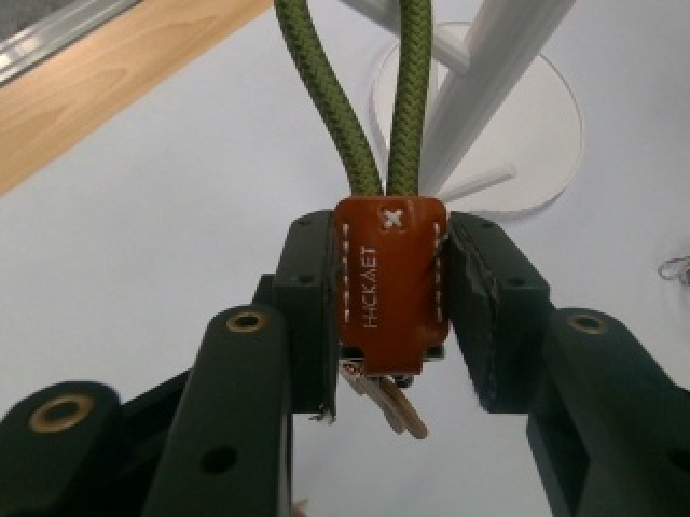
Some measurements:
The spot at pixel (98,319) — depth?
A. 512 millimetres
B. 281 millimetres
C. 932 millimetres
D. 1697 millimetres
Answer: B. 281 millimetres
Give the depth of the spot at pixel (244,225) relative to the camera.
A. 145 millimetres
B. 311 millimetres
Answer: B. 311 millimetres
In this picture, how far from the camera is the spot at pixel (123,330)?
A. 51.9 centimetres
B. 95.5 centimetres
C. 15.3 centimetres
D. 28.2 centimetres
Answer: D. 28.2 centimetres
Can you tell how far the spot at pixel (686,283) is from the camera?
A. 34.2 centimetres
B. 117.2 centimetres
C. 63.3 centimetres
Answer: A. 34.2 centimetres
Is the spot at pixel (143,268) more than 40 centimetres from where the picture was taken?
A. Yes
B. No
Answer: B. No
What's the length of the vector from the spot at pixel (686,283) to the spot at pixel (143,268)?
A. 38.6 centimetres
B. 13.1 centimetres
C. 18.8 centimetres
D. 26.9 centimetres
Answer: A. 38.6 centimetres
